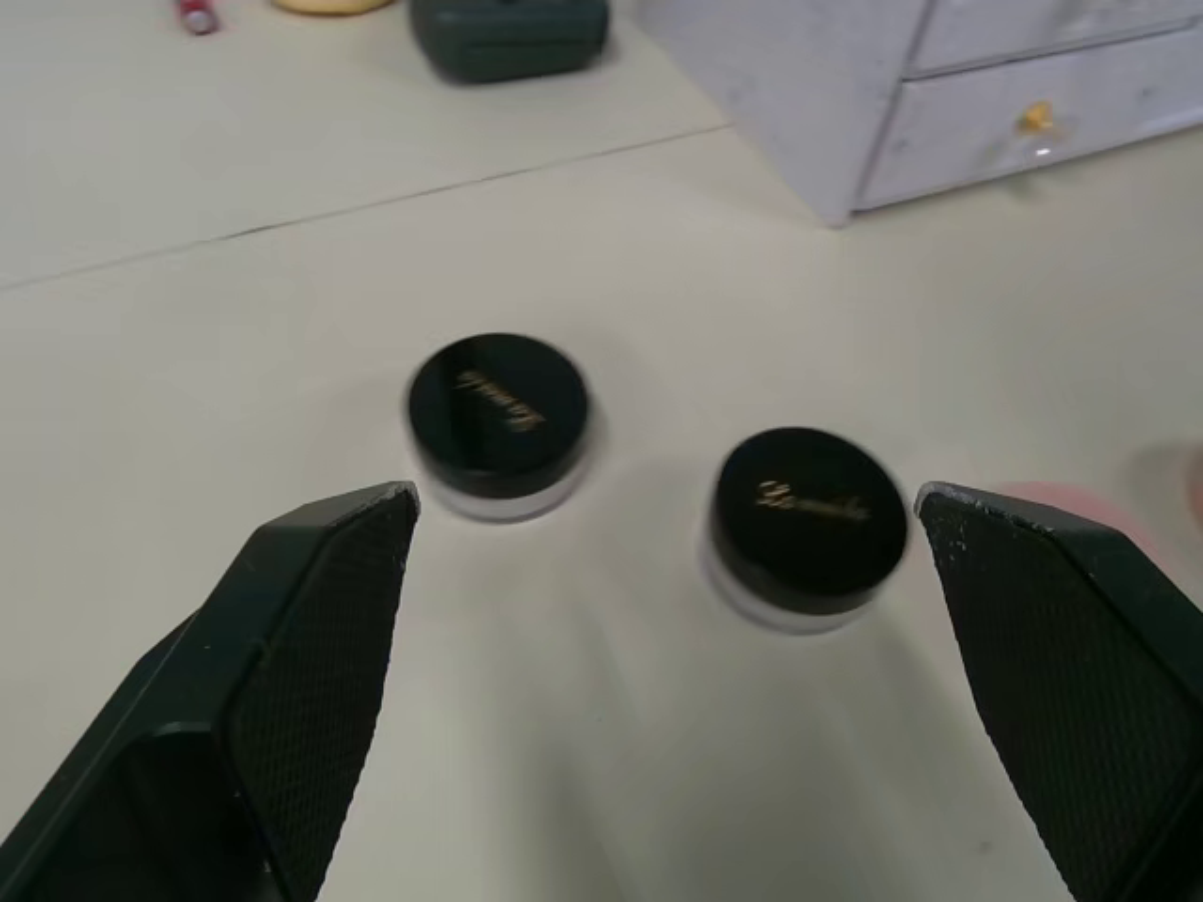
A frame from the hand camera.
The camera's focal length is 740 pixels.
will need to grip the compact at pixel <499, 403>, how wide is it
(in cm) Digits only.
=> 4.9
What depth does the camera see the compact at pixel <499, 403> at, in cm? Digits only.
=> 21.2
